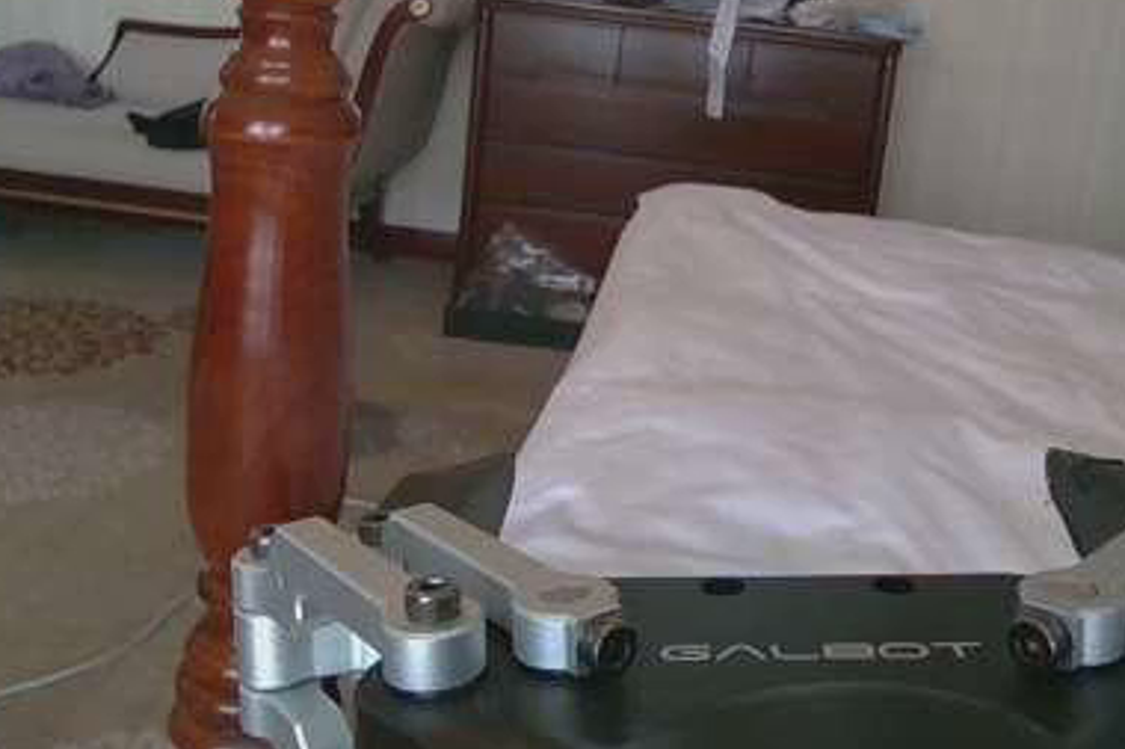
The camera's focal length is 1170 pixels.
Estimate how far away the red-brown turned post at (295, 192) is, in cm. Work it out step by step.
Physical size ≈ 7.2 cm
Opposite edges: (214, 189), (344, 195)
Size in pixels = √((344 - 214)² + (195 - 189)²) = 130 px
Depth = focal length · physical size / size in pixels = 1170 · 7.2 / 130 = 64.8 cm
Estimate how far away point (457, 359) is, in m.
2.832
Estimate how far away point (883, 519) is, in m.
0.716
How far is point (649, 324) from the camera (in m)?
1.068
